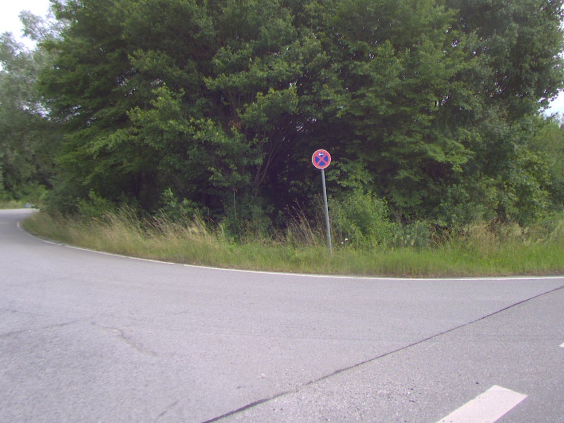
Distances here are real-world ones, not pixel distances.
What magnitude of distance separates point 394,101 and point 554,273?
22.0ft

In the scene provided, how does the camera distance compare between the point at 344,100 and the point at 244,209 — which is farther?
the point at 244,209

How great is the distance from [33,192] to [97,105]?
41.6m

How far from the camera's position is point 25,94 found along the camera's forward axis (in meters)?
23.6

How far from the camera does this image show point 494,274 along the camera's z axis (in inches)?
346

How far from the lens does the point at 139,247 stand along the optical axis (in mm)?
11150

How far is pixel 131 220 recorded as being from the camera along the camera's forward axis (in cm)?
1467

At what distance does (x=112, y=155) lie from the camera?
50.9 ft

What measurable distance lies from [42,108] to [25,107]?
4.57 m

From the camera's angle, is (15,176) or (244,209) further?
(15,176)

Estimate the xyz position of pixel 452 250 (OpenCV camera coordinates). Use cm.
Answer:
(378, 83, 997)

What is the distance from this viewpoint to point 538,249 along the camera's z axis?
32.3ft

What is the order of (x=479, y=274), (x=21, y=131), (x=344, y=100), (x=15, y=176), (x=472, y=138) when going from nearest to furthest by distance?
1. (x=479, y=274)
2. (x=344, y=100)
3. (x=472, y=138)
4. (x=21, y=131)
5. (x=15, y=176)

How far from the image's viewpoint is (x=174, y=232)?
36.2 ft

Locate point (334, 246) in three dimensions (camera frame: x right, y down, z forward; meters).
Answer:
(1.25, 0.79, 10.54)

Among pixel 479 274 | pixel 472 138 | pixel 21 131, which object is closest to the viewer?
pixel 479 274

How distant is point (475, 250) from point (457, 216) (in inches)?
121

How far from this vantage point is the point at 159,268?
894 cm

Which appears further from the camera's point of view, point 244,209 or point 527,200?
point 527,200

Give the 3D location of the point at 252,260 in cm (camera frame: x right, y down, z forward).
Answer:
(-66, 101, 963)

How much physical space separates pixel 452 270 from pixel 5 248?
38.9 ft

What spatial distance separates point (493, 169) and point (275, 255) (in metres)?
8.89

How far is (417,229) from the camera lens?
1113cm
